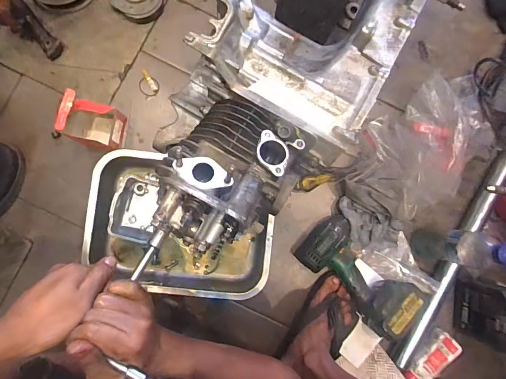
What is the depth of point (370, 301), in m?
0.635
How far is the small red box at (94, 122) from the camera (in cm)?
62.5
